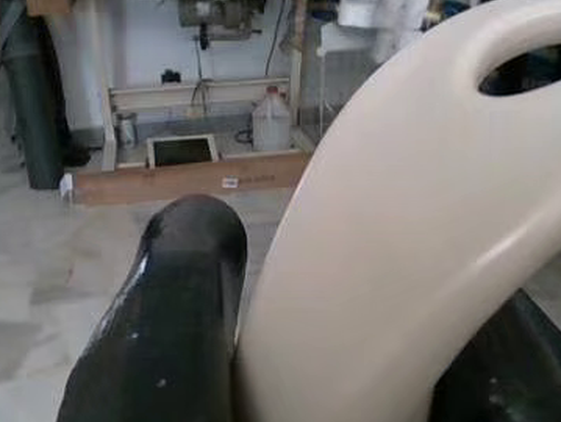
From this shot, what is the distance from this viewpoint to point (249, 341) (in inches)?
2.67

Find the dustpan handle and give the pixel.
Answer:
(414, 222)

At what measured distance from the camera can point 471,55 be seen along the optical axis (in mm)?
74

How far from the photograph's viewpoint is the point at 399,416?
0.201 feet

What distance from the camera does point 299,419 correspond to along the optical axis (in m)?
0.06

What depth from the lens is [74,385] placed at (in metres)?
0.07

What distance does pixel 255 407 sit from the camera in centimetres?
6.6
